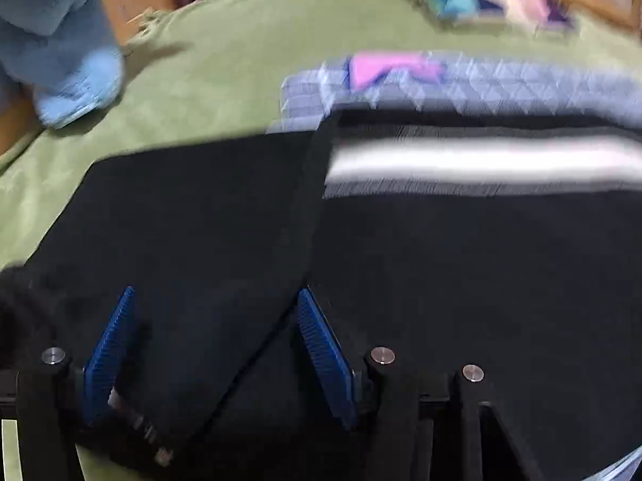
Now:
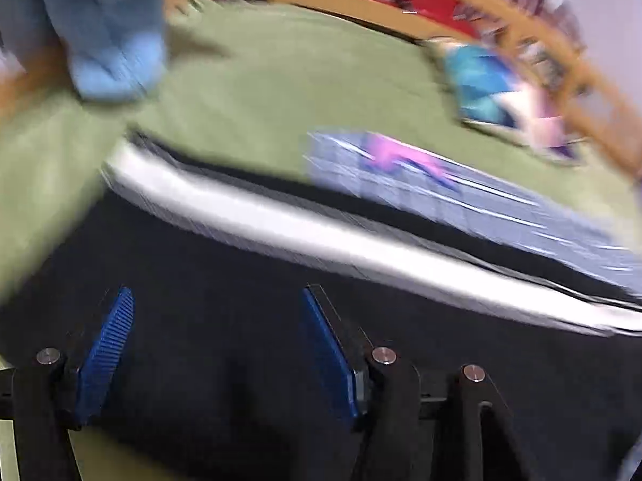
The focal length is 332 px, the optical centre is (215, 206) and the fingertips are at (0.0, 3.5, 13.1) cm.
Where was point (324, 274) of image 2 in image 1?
[322, 204]
